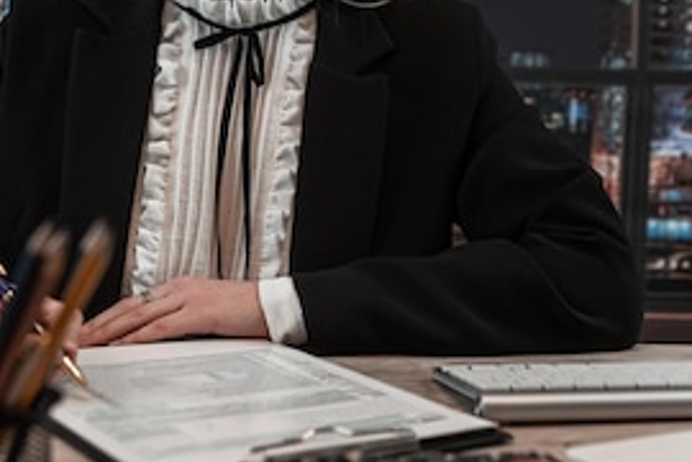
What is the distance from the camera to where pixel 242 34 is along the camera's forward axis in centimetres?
165

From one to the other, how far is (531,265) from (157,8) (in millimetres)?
551

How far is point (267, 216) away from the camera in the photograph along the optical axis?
1631 mm

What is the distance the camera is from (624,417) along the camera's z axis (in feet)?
3.28

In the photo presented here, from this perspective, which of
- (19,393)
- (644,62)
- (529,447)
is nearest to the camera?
(19,393)

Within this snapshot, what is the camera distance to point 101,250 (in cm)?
65

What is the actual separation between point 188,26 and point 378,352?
0.55 metres

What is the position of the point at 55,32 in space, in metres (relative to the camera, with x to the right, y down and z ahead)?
(-0.32, -0.22, 1.66)

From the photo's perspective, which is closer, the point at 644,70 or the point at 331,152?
the point at 331,152

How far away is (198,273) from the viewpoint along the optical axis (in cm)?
161

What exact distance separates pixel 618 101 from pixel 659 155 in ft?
0.60

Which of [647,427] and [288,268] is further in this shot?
[288,268]

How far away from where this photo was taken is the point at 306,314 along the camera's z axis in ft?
4.22

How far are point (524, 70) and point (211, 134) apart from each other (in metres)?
2.55

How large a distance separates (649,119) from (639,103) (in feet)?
0.16

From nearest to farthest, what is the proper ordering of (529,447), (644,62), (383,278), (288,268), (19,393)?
(19,393) → (529,447) → (383,278) → (288,268) → (644,62)

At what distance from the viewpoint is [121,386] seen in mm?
1017

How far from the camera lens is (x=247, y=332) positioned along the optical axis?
4.22 ft

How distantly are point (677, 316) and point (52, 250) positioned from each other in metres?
3.63

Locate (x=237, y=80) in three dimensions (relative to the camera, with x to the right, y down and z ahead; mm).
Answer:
(-119, -164, 1648)

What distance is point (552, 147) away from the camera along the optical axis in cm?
161

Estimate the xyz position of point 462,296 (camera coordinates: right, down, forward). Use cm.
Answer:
(10, 6, 135)

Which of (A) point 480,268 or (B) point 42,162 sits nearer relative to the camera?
(A) point 480,268
